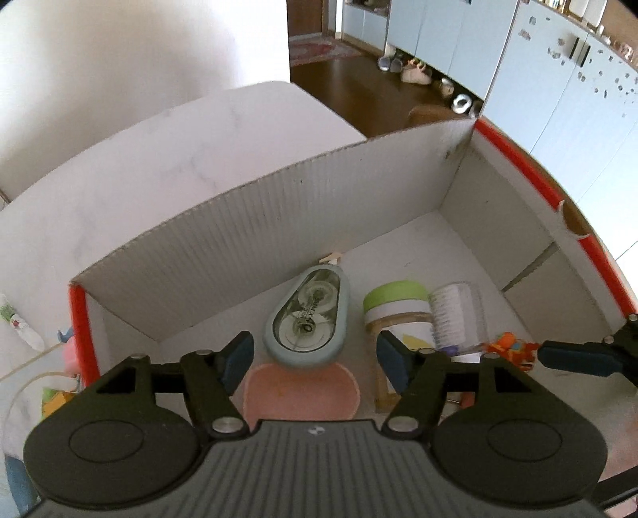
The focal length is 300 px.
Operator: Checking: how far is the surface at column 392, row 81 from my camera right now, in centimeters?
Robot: about 176.9 cm
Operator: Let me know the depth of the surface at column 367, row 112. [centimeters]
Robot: about 155.8 cm
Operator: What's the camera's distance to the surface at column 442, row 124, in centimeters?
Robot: about 16.2 cm
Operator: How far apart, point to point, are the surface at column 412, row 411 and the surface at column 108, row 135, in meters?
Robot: about 1.157 m
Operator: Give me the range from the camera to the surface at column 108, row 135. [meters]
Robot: about 0.788 m
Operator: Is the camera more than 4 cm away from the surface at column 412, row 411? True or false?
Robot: true
